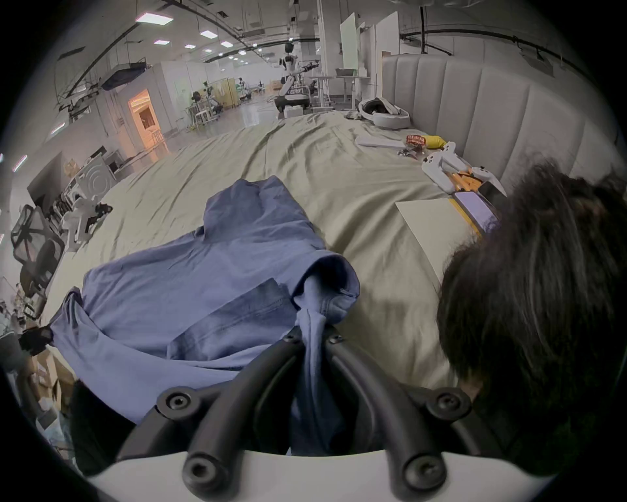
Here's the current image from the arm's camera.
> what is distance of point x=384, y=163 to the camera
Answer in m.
That's 0.406 m.
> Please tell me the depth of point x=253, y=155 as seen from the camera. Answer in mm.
489 mm.
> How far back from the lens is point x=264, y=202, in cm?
Point x=264, y=202 sits about 31.1 cm away.
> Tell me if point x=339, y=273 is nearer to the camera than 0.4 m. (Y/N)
Y
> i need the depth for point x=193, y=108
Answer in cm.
Roughly 389.3 cm from the viewpoint.
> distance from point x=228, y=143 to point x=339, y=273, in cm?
That's roughly 74.3 cm.
